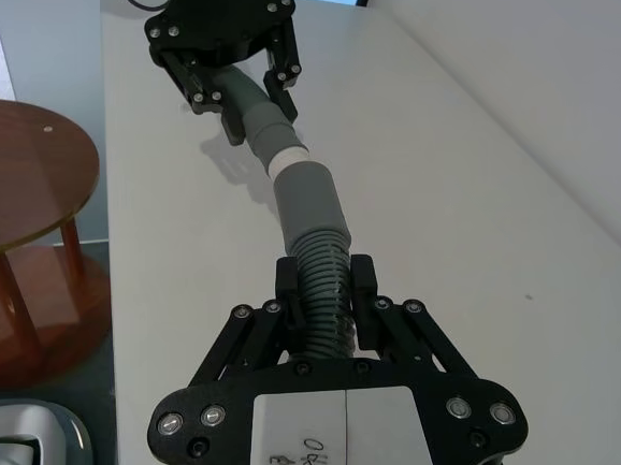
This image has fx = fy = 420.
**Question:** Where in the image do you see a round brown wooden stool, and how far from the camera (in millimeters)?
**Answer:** <16, 174>, 672 mm

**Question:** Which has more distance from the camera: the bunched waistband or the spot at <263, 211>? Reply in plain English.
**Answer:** I don't see any bunched waistband in this image.

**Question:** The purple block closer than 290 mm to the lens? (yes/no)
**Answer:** I don't see a purple block.

